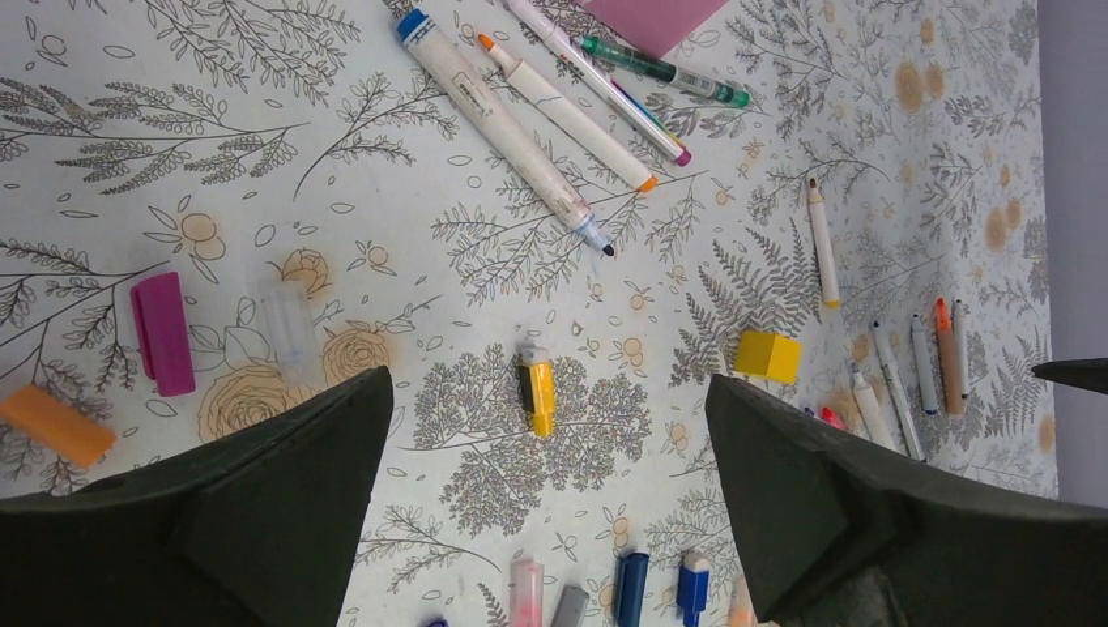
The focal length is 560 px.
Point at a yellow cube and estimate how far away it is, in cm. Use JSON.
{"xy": [767, 359], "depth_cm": 32.2}
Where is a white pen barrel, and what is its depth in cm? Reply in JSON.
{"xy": [559, 110], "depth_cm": 26.6}
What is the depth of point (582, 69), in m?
0.273
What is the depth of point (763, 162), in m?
0.351
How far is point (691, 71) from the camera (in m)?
0.319
